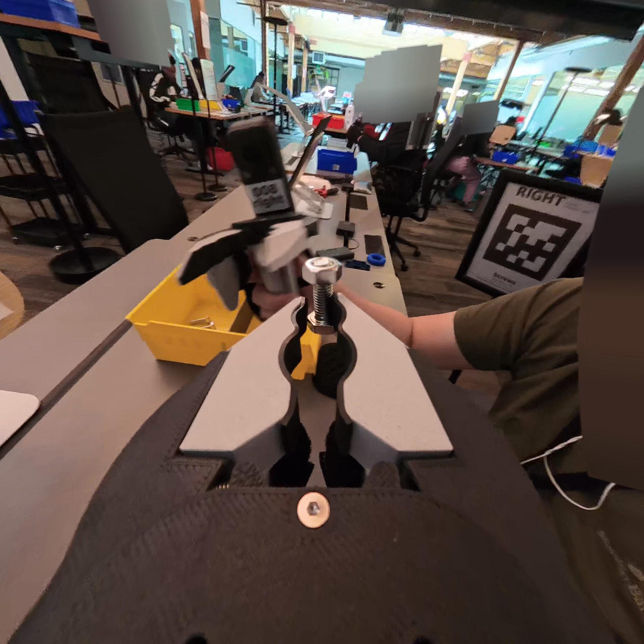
Comparing point <438, 332> with point <580, 87>, the nearer to the camera is point <438, 332>.
The camera's distance to point <556, 23> is greater than its distance to point <19, 30> by 277.5cm.
The straight-line distance between point <19, 30> and point <580, 87> is 716.9cm.
The depth at point <201, 499> is 5.2cm.
As the crow flies, point <318, 255> to point <532, 179> is 57.5cm.
The distance from the camera to point <318, 255> is 90.0cm.
Point <532, 179> lies at roughly 60.7cm from the camera.
